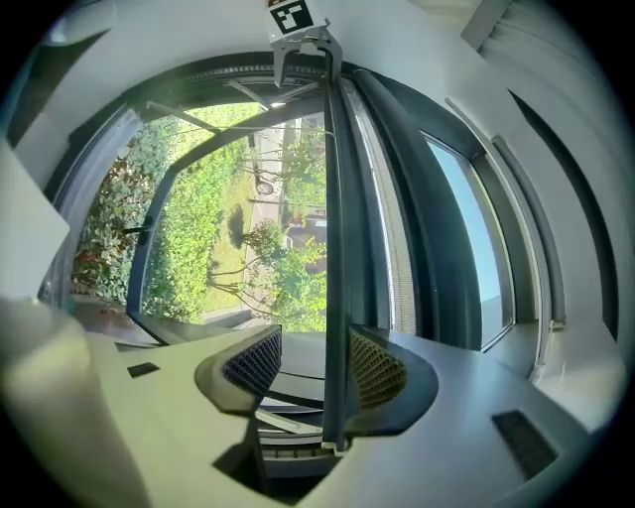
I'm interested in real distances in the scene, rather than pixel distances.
What's the straight distance from the spot at 215,128 over to the spot at 192,139? Roughly is fine.
Answer:
125 millimeters
is the camera less than 200 millimeters away from the spot at 192,139
Answer yes or no.
Answer:
No
camera to the spot at 215,128 distance pls
Roughly is fine.
Answer:
391 millimeters
